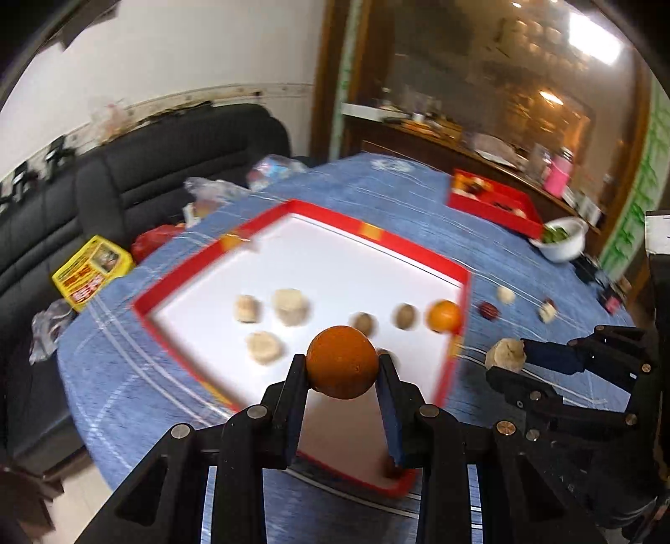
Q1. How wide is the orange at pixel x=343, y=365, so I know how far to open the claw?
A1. Edge to edge, the orange at pixel x=343, y=365 spans 0.030 m.

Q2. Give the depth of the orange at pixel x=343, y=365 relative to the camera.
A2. Judging by eye, the orange at pixel x=343, y=365 is 0.099 m from the camera.

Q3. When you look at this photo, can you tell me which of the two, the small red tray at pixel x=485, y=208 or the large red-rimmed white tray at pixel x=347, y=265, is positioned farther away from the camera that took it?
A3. Checking the small red tray at pixel x=485, y=208 against the large red-rimmed white tray at pixel x=347, y=265, the farther from the camera turns out to be the small red tray.

